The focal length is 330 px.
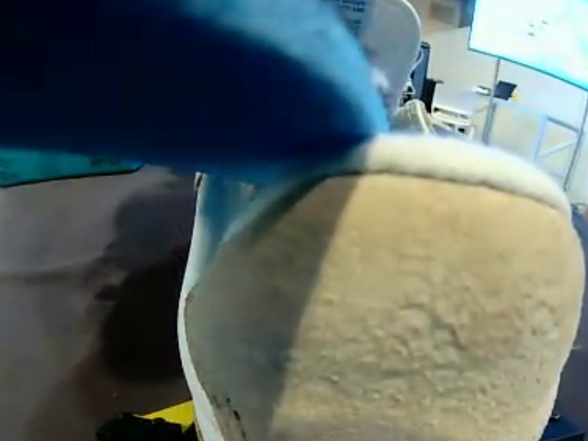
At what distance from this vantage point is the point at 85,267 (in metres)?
0.206

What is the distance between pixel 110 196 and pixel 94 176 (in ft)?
0.324

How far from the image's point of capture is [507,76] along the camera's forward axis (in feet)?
10.185

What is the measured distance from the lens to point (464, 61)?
348.5 cm

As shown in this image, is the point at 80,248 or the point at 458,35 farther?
the point at 458,35

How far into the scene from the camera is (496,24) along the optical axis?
4.774ft

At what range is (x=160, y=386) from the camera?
12.7 cm

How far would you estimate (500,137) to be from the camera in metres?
3.200

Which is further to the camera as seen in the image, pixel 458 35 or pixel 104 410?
pixel 458 35

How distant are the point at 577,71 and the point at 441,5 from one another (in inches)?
145.56

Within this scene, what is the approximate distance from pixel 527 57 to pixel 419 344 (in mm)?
2175

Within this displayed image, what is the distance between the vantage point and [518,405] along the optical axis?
38 millimetres

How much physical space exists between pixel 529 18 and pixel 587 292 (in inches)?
80.46

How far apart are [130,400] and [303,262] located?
0.419 feet

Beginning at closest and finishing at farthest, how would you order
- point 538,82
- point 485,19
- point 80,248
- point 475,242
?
point 475,242 < point 80,248 < point 485,19 < point 538,82

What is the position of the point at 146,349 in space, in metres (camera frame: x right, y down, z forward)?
(-0.076, 0.060, 0.146)

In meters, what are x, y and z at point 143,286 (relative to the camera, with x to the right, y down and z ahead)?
(-0.096, 0.037, 0.191)

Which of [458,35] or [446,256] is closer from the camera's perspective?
[446,256]

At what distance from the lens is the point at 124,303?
17.5 centimetres

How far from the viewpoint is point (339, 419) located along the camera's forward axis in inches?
1.56

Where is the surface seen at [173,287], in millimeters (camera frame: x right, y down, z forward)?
(-75, 38, 191)

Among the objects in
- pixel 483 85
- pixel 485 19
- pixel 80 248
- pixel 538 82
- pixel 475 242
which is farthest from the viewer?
pixel 483 85

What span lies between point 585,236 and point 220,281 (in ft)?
1.530
